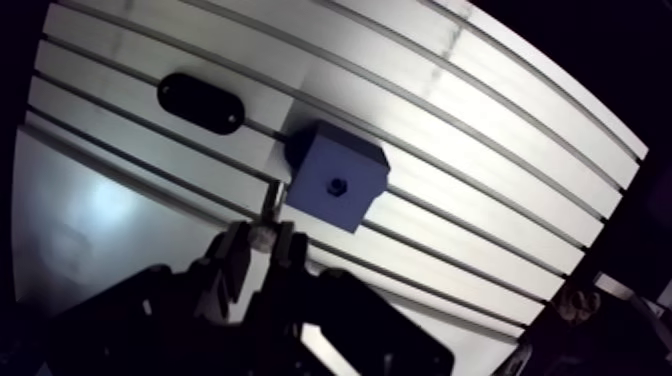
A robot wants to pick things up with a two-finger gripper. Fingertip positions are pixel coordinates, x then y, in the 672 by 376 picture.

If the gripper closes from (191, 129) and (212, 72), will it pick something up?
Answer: Yes

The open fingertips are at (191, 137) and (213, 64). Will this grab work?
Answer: Yes

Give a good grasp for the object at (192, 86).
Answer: [[191, 129], [212, 73]]

